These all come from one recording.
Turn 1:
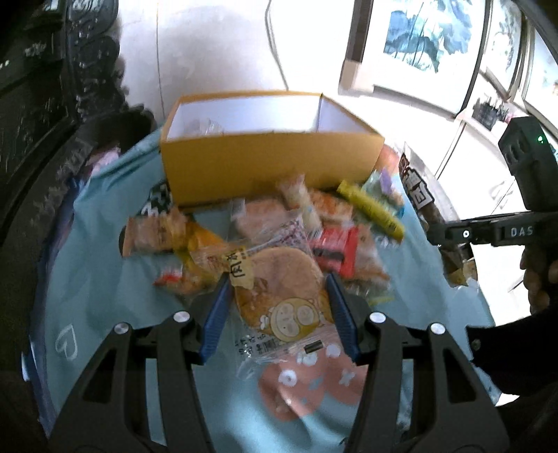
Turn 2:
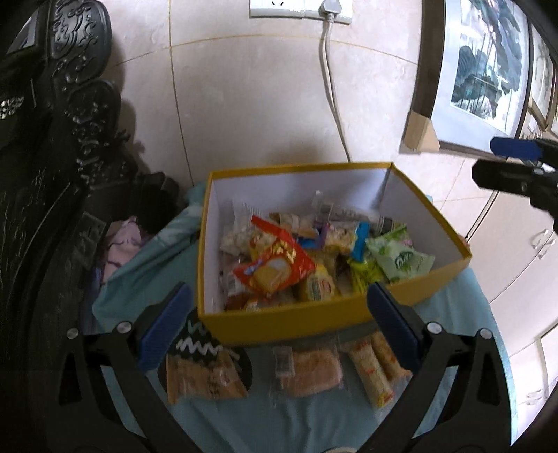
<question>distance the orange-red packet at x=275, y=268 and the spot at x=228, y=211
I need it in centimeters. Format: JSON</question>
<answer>{"result_cm": 15.9}</answer>
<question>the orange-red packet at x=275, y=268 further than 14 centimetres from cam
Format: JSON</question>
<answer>{"result": true}</answer>
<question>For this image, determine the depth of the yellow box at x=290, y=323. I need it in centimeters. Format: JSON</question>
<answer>{"result_cm": 17.9}</answer>
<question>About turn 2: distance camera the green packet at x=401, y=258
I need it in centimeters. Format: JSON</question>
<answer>{"result_cm": 25.9}</answer>
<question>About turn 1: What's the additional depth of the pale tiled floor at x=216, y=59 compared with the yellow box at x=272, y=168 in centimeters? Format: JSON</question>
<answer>{"result_cm": 9.3}</answer>
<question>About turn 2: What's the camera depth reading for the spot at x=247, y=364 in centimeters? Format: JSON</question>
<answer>{"result_cm": 22.1}</answer>
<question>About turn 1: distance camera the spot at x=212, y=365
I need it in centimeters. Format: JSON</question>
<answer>{"result_cm": 17.0}</answer>
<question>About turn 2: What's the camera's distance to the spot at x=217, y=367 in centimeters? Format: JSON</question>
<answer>{"result_cm": 19.0}</answer>
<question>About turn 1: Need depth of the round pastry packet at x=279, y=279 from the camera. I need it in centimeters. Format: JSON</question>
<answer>{"result_cm": 10.6}</answer>
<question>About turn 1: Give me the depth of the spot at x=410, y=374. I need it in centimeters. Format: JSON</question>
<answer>{"result_cm": 16.8}</answer>
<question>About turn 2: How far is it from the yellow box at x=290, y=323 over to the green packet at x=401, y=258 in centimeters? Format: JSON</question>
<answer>{"result_cm": 18.3}</answer>
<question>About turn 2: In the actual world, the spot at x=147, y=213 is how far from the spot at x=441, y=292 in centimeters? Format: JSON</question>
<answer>{"result_cm": 54.7}</answer>
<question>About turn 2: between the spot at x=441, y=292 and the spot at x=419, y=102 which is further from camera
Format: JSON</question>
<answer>{"result": "spot at x=419, y=102"}</answer>
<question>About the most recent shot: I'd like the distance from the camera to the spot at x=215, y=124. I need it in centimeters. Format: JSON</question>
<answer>{"result_cm": 34.1}</answer>
